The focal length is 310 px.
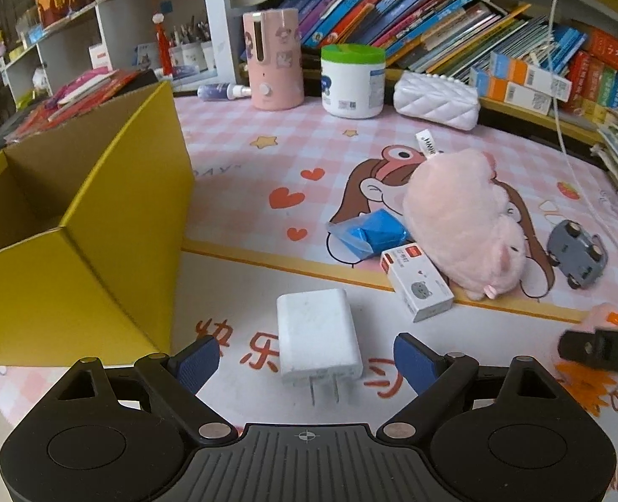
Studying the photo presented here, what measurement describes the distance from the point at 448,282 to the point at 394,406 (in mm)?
101

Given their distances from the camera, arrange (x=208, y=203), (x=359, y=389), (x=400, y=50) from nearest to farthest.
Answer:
(x=359, y=389)
(x=208, y=203)
(x=400, y=50)

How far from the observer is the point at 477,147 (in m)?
0.367

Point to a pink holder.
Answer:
[271,60]

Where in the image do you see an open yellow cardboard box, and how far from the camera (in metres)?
(74, 241), 0.102 metres

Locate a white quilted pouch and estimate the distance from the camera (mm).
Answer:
(435,100), 372 mm

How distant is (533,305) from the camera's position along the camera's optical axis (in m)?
0.197

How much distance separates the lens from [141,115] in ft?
0.602

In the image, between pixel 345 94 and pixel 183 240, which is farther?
pixel 345 94

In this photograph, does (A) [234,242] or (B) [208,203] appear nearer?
(A) [234,242]

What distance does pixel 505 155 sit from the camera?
358 millimetres

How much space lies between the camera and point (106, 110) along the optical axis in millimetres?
241

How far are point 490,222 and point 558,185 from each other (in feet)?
0.848

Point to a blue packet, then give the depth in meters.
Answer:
[371,232], 0.223 meters

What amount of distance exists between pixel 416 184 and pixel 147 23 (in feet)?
3.093

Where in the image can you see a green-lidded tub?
(352,81)

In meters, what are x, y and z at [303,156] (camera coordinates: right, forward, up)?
(-0.006, 0.347, 0.108)

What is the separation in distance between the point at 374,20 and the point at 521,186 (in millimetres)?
379

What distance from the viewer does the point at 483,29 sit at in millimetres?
371

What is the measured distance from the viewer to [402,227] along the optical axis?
22.8 centimetres

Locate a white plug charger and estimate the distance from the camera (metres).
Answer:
(316, 336), 0.166 metres

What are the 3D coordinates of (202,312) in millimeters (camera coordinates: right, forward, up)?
(-74, 208, -43)

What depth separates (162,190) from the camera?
21.8 cm
